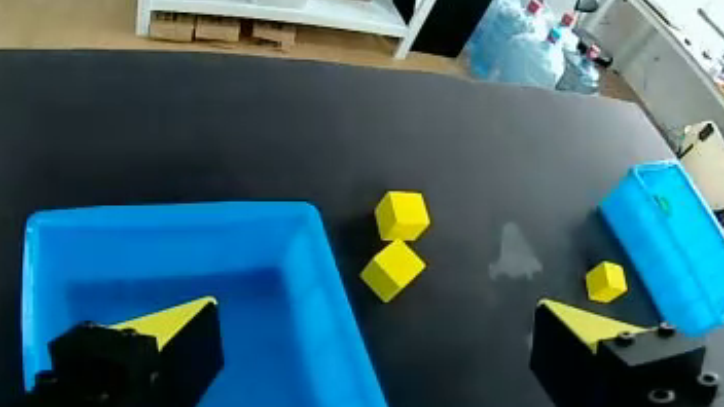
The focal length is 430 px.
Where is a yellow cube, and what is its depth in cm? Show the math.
Pixel: (393, 264)
Edges: (372, 289), (413, 249)
Span in pixels = sqrt((413 - 372)^2 + (289 - 249)^2) = 57 px
Physical span ≈ 4.2 cm
Depth = focal length * physical span / span in pixels = 430 * 4.2 / 57 = 31.7 cm
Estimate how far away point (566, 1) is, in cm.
270.8
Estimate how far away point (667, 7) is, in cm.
292.3
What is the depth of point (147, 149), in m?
0.31
